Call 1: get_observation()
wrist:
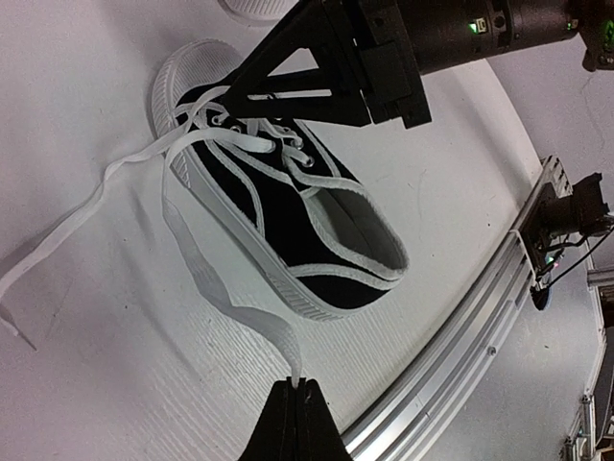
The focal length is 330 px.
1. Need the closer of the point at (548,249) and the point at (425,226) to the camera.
the point at (425,226)
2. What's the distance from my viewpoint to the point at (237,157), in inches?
approx. 7.9 inches
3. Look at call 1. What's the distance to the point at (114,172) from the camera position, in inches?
approx. 8.3 inches
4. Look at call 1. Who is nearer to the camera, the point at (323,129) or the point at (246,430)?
the point at (246,430)
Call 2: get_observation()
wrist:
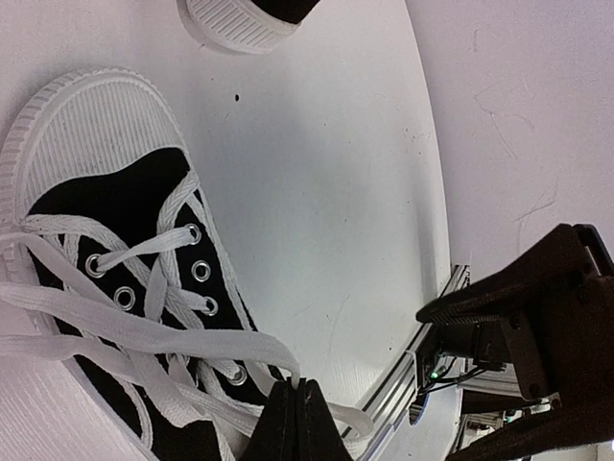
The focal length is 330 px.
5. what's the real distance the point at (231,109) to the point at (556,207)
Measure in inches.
approx. 23.5 inches
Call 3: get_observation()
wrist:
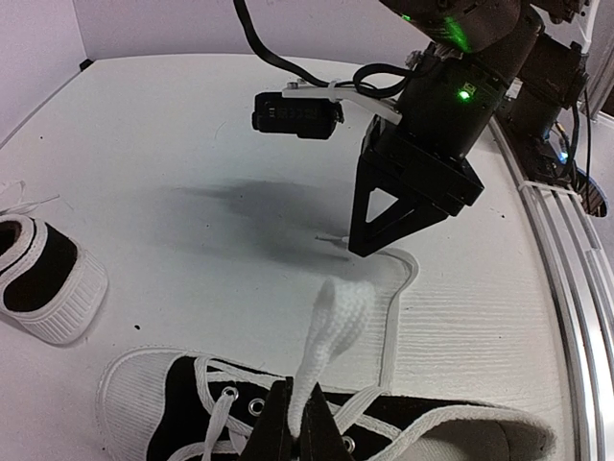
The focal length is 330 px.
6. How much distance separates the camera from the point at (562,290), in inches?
approx. 8.7 inches
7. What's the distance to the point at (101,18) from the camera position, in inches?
approx. 19.1 inches
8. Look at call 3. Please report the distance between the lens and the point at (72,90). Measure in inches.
approx. 17.3 inches
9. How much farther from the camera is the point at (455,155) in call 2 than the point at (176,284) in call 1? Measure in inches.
13.8 inches
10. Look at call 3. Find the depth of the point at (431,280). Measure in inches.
approx. 9.4 inches
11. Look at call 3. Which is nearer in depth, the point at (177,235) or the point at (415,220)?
the point at (415,220)
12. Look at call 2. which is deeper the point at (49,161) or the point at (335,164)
the point at (335,164)
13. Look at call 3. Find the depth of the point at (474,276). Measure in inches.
approx. 9.5 inches
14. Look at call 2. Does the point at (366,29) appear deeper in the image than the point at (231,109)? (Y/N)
Y
